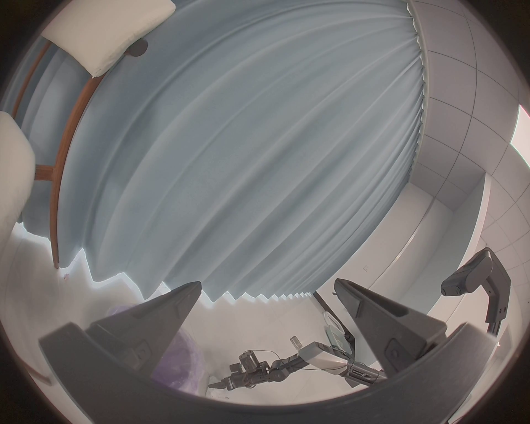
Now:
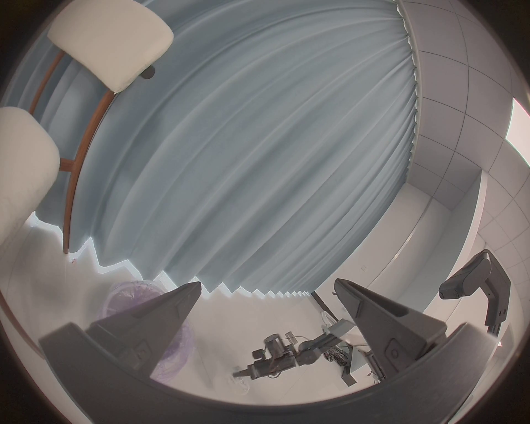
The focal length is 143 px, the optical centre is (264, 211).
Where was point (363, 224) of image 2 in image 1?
[367, 225]
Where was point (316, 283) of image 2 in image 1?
[318, 284]
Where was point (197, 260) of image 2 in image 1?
[200, 271]
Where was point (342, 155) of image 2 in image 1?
[356, 156]
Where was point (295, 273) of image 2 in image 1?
[299, 275]
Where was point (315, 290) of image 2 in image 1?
[316, 290]
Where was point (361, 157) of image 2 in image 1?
[372, 158]
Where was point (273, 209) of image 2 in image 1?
[283, 214]
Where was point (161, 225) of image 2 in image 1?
[159, 236]
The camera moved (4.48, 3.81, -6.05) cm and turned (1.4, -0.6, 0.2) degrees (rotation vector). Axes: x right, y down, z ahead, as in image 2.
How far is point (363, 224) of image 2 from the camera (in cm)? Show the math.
Same point in image 1: (367, 225)
Lens distortion: too large to triangulate
Estimated depth ≈ 154.0 cm
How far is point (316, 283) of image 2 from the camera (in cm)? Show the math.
Same point in image 1: (318, 284)
Lens distortion: too large to triangulate
Estimated depth ≈ 192.2 cm
